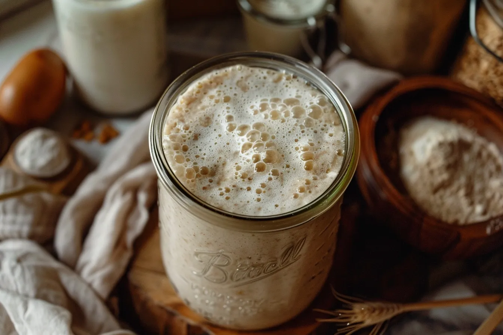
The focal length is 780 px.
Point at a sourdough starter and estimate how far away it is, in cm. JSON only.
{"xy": [253, 179], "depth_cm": 35.0}
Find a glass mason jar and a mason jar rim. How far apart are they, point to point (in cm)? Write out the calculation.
Glass mason jar: at (249, 245), depth ≈ 35.0 cm
Mason jar rim: at (242, 219), depth ≈ 33.1 cm
Difference in the image plane ≈ 1.3 cm
Depth difference = 35.0 - 33.1 = 1.9 cm
Distance = sqrt(difference in the image plane^2 + depth difference^2) = sqrt(1.3^2 + 1.9^2) = 2.3 cm
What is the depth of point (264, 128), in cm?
36.6
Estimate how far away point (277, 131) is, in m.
0.36
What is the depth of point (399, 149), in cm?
51.7
